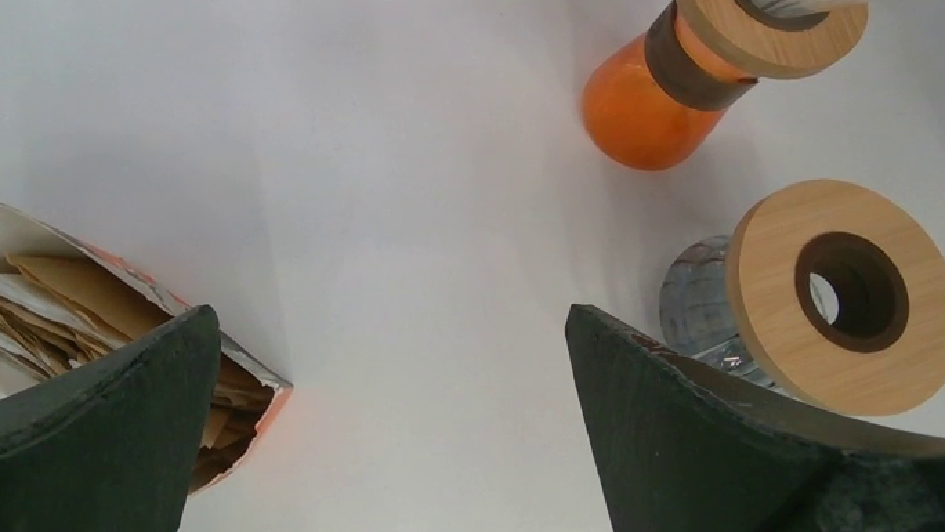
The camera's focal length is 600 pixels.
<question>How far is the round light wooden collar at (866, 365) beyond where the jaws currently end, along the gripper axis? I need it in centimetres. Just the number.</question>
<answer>5.4</answer>
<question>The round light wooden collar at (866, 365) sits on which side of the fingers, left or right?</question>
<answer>right</answer>
